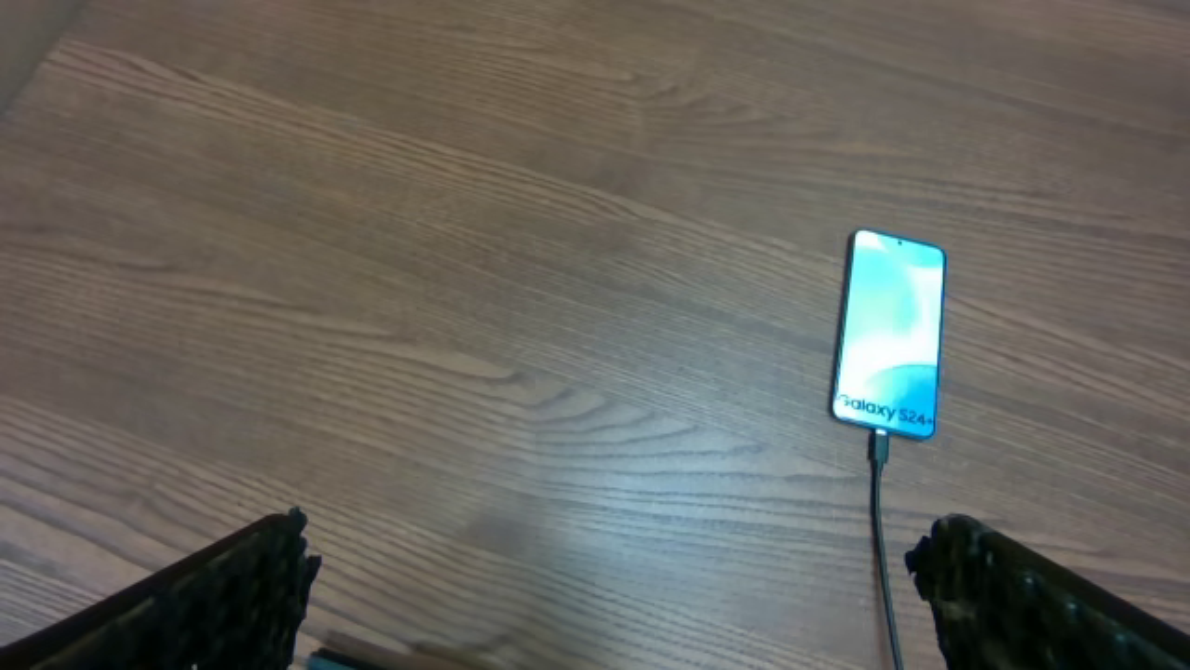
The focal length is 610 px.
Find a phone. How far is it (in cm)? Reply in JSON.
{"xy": [889, 332], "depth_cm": 45.6}
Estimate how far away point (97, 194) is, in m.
0.465
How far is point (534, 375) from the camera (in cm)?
43.8
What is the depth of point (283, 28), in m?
0.523
